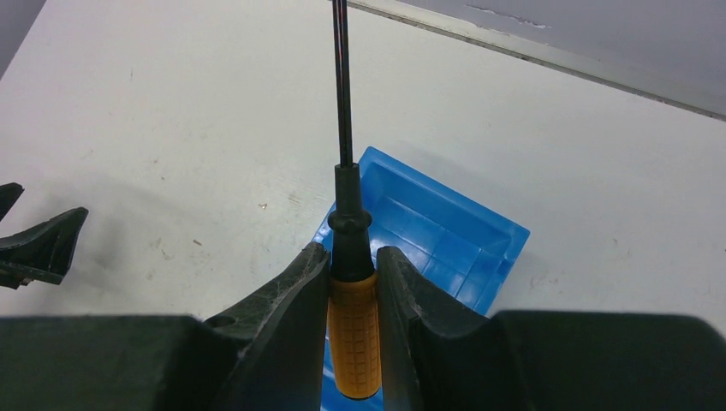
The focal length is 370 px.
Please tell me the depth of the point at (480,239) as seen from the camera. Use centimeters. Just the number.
36.2
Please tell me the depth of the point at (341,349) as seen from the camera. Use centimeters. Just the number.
14.3
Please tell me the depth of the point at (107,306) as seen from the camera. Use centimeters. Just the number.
44.8
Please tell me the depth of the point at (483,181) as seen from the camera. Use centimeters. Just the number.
41.8
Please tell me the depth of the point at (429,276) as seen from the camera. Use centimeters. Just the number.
40.5
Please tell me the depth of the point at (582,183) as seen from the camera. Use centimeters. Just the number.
40.3
